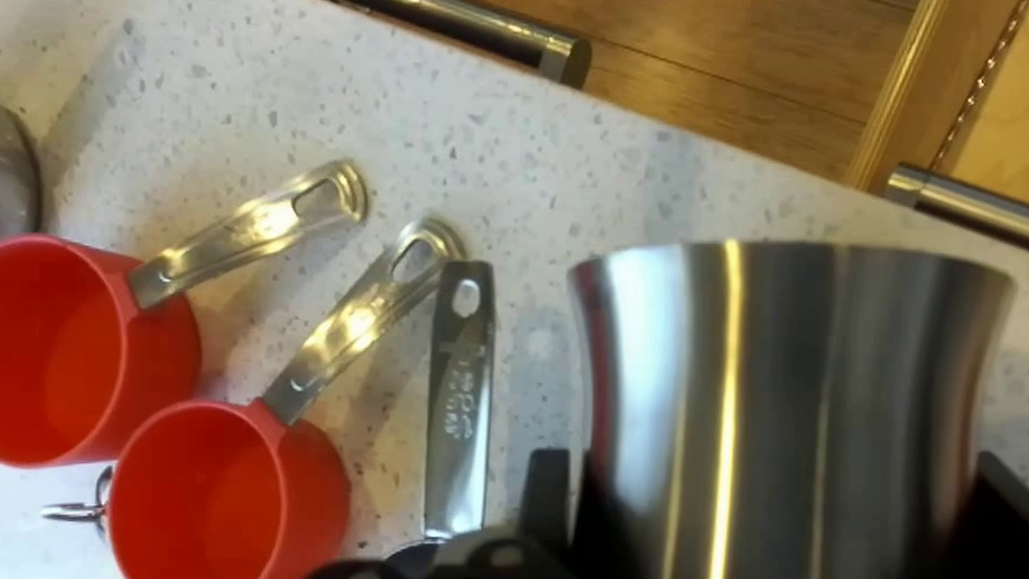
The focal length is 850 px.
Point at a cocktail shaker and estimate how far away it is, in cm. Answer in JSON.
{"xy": [780, 356], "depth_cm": 11.8}
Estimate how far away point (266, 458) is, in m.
0.27
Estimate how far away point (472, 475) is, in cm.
21.5
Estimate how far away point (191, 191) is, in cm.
27.8
